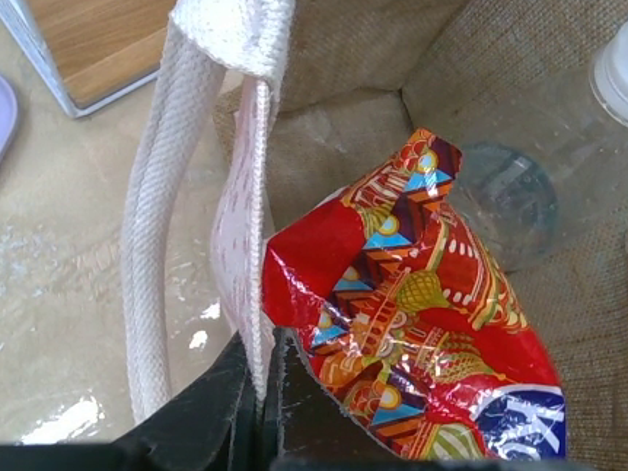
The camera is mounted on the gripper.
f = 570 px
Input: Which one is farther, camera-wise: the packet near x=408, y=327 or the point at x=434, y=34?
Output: The point at x=434, y=34.
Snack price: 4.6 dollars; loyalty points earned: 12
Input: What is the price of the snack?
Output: 4.6 dollars
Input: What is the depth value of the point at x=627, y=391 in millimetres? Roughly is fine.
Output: 244 mm.
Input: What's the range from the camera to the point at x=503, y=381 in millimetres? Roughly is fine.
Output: 231 mm.
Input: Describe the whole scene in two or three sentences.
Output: The camera looks down into a woven, burlap-like bag with a thick white handle. A shiny red patterned packet is near the dark gripper, and a clear container with a white cap is on the right. Outside the bag, there is a pale glossy surface with part of a wood-coloured panel with a pale edge at the top left.
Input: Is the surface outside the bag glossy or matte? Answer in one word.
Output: Glossy
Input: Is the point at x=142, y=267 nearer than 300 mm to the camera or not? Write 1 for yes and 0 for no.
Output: 1
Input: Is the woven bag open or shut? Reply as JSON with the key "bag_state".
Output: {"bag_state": "open"}
